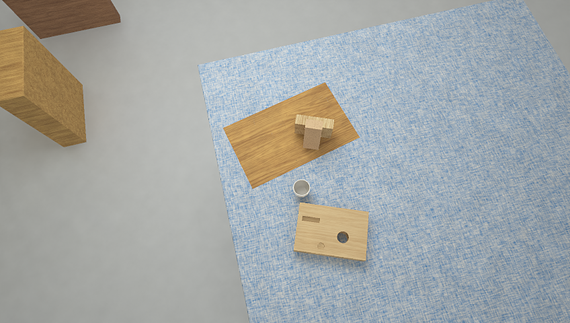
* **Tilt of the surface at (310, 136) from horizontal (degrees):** 76 degrees
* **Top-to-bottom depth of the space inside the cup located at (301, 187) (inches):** 1.6 inches
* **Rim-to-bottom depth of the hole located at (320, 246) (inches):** 0.3 inches
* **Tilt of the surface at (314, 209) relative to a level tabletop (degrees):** 0 degrees
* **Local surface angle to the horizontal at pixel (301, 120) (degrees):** 0 degrees
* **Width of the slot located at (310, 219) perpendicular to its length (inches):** 0.5 inches
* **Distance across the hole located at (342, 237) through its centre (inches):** 1.3 inches
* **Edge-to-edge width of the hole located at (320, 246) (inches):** 0.8 inches
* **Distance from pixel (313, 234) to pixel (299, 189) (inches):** 5.8 inches
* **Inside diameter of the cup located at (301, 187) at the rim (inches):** 1.8 inches
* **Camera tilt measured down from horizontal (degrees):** 70 degrees
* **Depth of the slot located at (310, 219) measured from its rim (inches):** 0.4 inches
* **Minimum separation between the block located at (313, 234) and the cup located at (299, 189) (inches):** 0.7 inches
